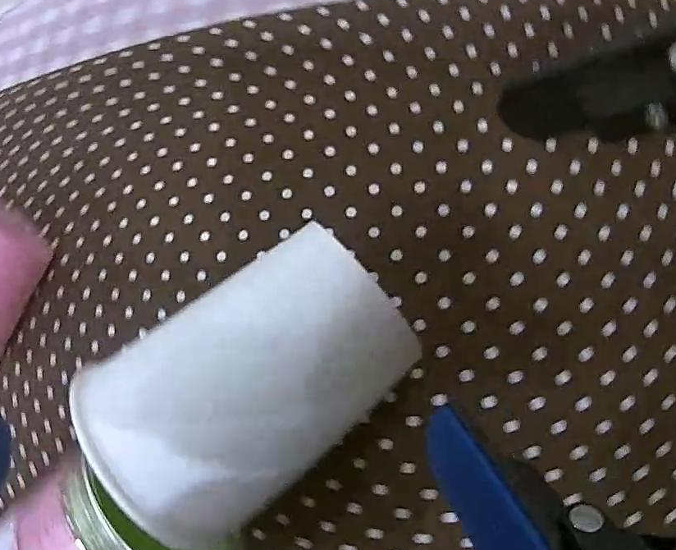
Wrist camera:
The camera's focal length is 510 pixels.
From where this photo was taken, how far away is the spot at pixel (x=22, y=320) in millimeters? Tell me briefly.
Around 224 millimeters.

How far off is the spot at pixel (x=578, y=368) from whoever took this picture in millimeters? Tell me briefly.
It's 165 millimeters away.

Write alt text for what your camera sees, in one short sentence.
A cup lies on its side on dotted fabric, with gripper jaws at the right.

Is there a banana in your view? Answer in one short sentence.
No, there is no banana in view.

How far off is the spot at pixel (x=178, y=203) from whoever took this picture in millimeters? Tell me briefly.
214 millimeters.

closest to cam between the brown dotted tablecloth at (x=459, y=294) and the white cup at (x=246, y=384)? Tell me briefly.
The white cup, it seems.

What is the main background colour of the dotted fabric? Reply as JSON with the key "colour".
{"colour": "brown"}

